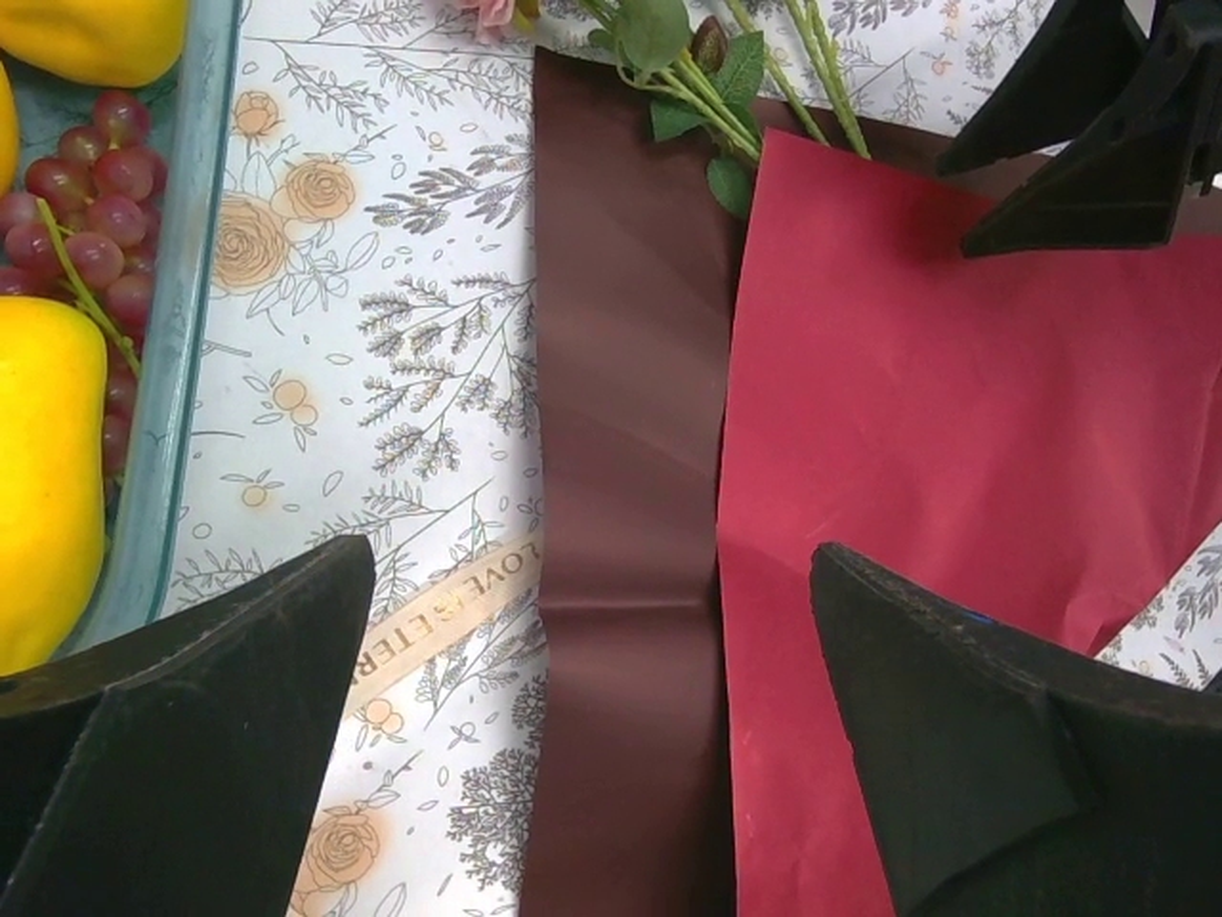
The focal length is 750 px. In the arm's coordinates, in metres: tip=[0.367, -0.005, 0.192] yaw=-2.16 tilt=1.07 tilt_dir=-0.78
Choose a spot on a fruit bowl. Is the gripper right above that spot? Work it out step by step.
Fruit bowl: at (188, 104)
Going straight down, the gripper lands at: (461, 570)
Gap right in the image: about -0.098 m
Gap up in the image: about 0.134 m
Image right, in the arm's axes = (cos(yaw), sin(yaw)) = (cos(-2.16), sin(-2.16)) = (-0.556, -0.831)
Image up, in the arm's axes = (-sin(yaw), cos(yaw)) = (0.831, -0.556)
Move = gap right * image right + gap up * image up = -0.098 * (-0.556, -0.831) + 0.134 * (0.831, -0.556) = (0.166, 0.007) m
Goal = tip + move = (0.367, -0.005) + (0.166, 0.007) = (0.533, 0.002) m
Distance to move = sqrt(0.166^2 + 0.007^2) = 0.166 m
Lined up (within 0.02 m)? 0.166 >= 0.02, so no
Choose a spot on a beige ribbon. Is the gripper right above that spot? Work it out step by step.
Beige ribbon: at (426, 625)
Going straight down, the gripper lands at: (461, 570)
Gap right in the image: about -0.014 m
Gap up in the image: about -0.022 m
Image right, in the arm's axes = (cos(yaw), sin(yaw)) = (cos(-2.16), sin(-2.16)) = (-0.556, -0.831)
Image up, in the arm's axes = (-sin(yaw), cos(yaw)) = (0.831, -0.556)
Move = gap right * image right + gap up * image up = -0.014 * (-0.556, -0.831) + (-0.022) * (0.831, -0.556) = (-0.010, 0.024) m
Goal = tip + move = (0.367, -0.005) + (-0.010, 0.024) = (0.357, 0.019) m
Distance to move = sqrt((-0.010)^2 + 0.024^2) = 0.026 m
Lined up (within 0.02 m)? 0.026 >= 0.02, so no
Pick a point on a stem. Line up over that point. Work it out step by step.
Stem: at (778, 75)
Going straight down, the gripper lands at: (461, 570)
Gap right in the image: about 0.153 m
Gap up in the image: about 0.254 m
Image right, in the arm's axes = (cos(yaw), sin(yaw)) = (cos(-2.16), sin(-2.16)) = (-0.556, -0.831)
Image up, in the arm's axes = (-sin(yaw), cos(yaw)) = (0.831, -0.556)
Move = gap right * image right + gap up * image up = 0.153 * (-0.556, -0.831) + 0.254 * (0.831, -0.556) = (0.126, -0.268) m
Goal = tip + move = (0.367, -0.005) + (0.126, -0.268) = (0.493, -0.273) m
Distance to move = sqrt(0.126^2 + (-0.268)^2) = 0.296 m
Lined up already (within 0.02 m)? 0.296 >= 0.02, so no
